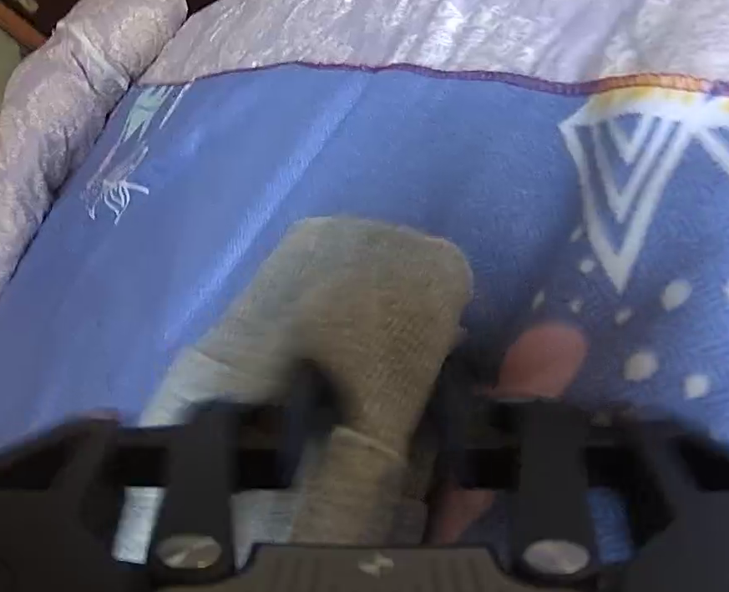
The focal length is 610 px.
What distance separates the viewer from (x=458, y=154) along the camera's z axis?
8.57 inches

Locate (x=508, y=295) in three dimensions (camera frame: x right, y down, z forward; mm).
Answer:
(40, 0, 171)

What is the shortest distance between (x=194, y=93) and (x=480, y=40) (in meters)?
0.37

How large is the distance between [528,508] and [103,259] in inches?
19.36

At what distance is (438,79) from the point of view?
25.3 cm

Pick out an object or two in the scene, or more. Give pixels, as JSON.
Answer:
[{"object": "cuff", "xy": [369, 307]}]

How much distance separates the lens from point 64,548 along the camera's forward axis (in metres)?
0.06

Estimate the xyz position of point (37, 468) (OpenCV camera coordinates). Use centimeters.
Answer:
(-4.5, 2.5, 7.6)

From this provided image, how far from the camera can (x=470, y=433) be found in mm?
94

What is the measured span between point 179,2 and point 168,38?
6.2 cm

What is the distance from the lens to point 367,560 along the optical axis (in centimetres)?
5.9

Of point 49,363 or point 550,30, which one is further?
point 49,363

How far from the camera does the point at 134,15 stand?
0.83 metres

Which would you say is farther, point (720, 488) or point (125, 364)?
point (125, 364)

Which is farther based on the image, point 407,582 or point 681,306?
point 681,306

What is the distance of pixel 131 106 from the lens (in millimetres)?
774

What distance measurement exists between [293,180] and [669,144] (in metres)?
0.20

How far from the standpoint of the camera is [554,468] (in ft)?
0.25
